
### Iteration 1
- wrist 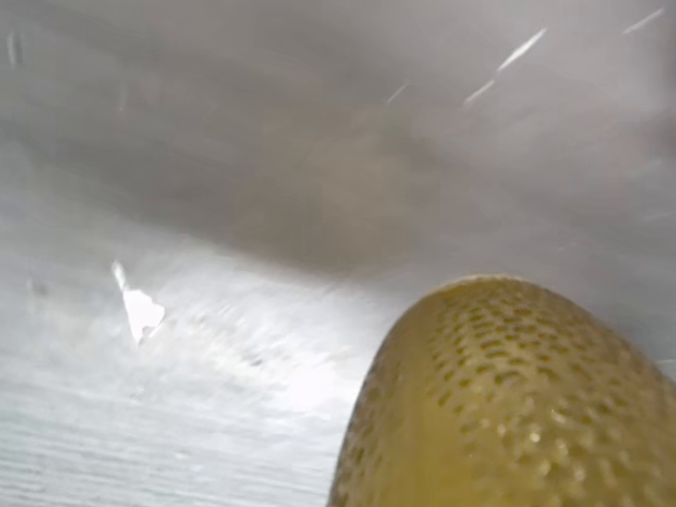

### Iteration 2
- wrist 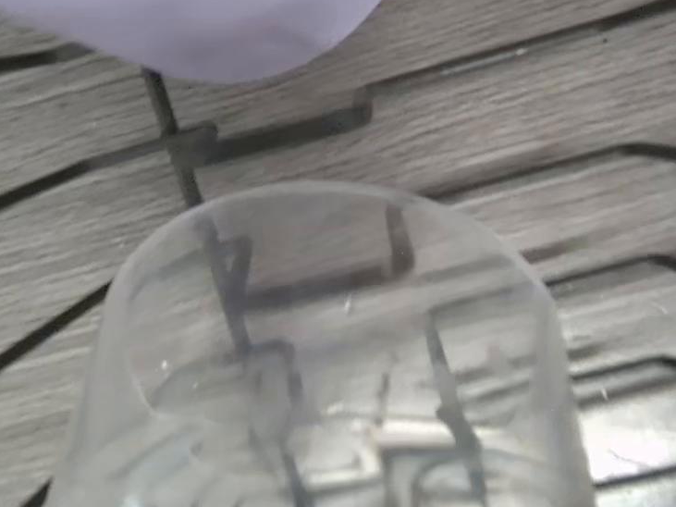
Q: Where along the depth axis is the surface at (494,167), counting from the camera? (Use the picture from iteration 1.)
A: 0.192 m
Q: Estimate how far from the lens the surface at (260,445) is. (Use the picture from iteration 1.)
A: 0.194 m

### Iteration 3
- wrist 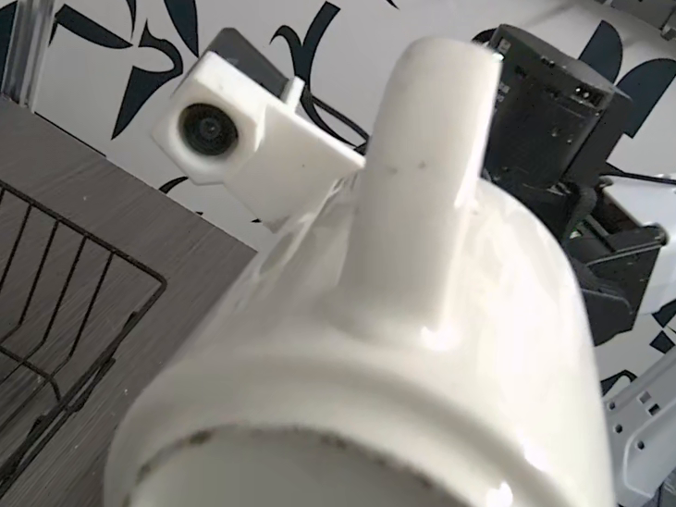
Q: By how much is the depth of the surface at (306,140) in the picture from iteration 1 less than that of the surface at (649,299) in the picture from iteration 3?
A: 0.154 m
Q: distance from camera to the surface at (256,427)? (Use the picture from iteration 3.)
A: 0.075 m
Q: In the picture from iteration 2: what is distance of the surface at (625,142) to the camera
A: 0.157 m
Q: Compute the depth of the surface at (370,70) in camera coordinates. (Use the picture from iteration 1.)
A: 0.173 m
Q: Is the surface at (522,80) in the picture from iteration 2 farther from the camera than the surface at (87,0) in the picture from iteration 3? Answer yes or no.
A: No
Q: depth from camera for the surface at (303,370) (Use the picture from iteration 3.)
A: 0.077 m
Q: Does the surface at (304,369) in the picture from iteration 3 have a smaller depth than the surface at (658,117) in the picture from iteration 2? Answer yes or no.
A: Yes
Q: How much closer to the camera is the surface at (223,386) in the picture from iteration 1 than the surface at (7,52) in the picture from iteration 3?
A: 0.631 m
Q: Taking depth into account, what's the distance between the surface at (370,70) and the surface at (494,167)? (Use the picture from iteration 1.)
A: 0.050 m
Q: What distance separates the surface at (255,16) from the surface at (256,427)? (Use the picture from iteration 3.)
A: 0.746 m
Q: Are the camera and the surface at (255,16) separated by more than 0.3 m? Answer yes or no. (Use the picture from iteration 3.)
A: Yes
